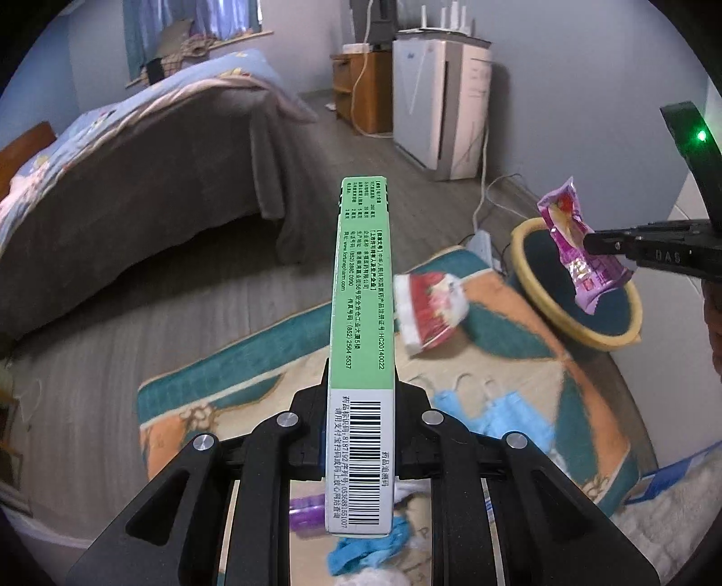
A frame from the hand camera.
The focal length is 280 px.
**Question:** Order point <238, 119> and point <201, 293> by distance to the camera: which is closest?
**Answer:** point <238, 119>

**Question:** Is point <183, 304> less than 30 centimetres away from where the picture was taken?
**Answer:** no

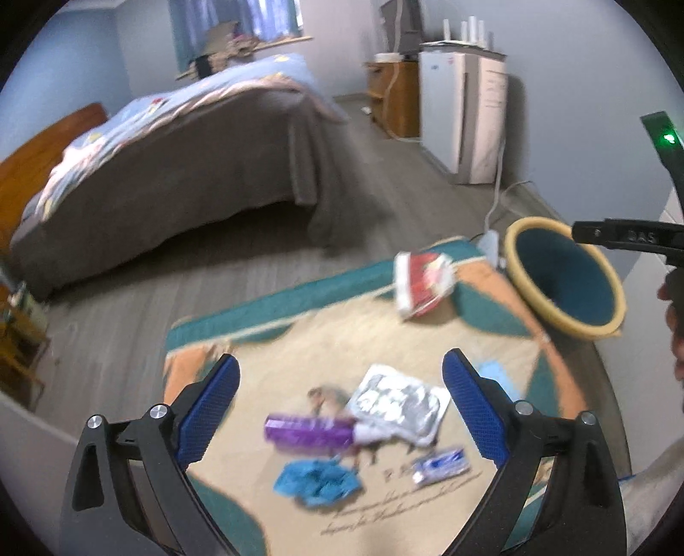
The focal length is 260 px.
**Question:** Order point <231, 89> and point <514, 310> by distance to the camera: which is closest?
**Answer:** point <514, 310>

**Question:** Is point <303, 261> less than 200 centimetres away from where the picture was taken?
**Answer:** yes

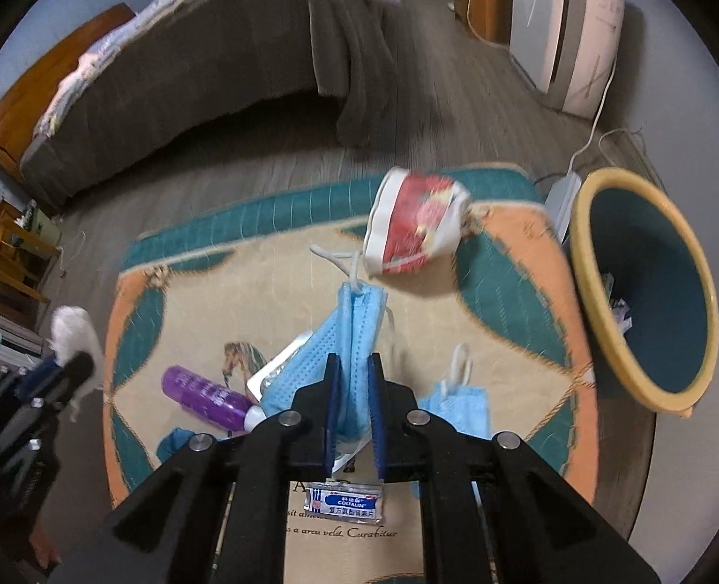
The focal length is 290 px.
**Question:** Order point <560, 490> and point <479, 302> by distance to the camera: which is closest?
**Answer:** point <560, 490>

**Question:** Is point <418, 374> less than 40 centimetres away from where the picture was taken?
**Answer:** yes

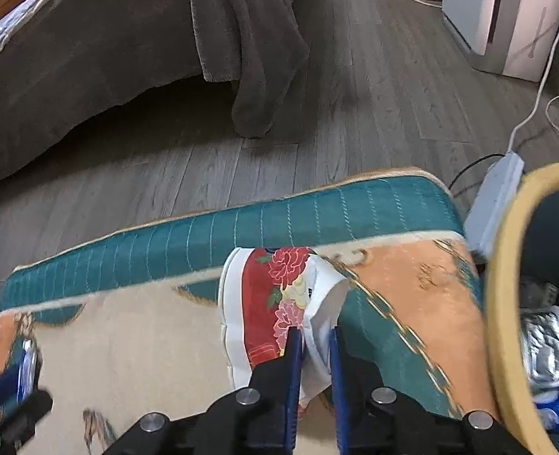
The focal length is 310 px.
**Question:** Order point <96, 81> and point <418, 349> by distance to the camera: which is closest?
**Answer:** point <418, 349>

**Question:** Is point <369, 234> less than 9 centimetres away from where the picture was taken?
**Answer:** no

